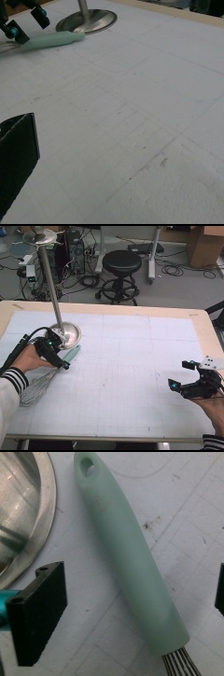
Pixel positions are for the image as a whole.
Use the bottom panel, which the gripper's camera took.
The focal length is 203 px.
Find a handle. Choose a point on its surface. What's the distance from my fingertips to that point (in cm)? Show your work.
Where the fingertips would meet: pixel (138, 577), depth ≈ 11.4 cm
Handle: pixel (129, 559), depth ≈ 11.0 cm
Forward = object depth - fingertip depth = 11.0 - 11.4 = -0.4 cm
Right of the fingertips ≈ -0.5 cm
Down from the fingertips ≈ -1.0 cm
Straight-line distance = sqrt(forward^2 + right^2 + down^2) = sqrt((-0.4)^2 + (-0.5)^2 + (-1.0)^2) = 1.2 cm
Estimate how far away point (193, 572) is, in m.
0.130
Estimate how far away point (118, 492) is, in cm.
11.8
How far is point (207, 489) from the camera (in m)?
0.138
